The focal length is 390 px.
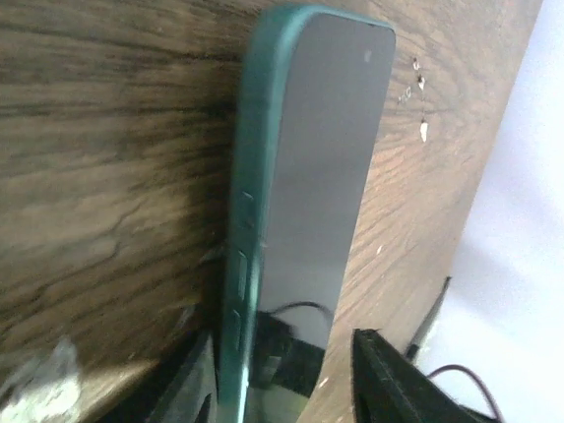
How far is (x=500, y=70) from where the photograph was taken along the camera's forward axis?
0.381 meters

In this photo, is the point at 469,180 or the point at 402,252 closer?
the point at 402,252

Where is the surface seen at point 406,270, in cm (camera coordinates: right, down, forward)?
(9.8, 4.6, 30.4)

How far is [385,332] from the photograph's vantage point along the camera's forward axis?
12.54 inches

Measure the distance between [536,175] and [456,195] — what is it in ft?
0.868

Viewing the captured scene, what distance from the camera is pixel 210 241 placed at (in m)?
0.087

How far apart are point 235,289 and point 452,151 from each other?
270mm

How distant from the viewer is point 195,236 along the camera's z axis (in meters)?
0.082

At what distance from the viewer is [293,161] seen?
0.260 feet

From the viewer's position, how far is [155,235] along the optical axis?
72 millimetres

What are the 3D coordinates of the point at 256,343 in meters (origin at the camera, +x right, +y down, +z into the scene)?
(-0.006, 0.031, 0.090)

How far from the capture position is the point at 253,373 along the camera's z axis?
0.094 m

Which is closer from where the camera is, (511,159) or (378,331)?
(378,331)

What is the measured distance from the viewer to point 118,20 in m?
0.054

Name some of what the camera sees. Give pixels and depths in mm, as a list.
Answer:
- buttons [248, 211]: 76 mm

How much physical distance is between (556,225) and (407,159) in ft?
1.691

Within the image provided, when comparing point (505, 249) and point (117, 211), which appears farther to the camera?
point (505, 249)

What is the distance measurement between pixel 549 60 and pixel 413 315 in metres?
0.411
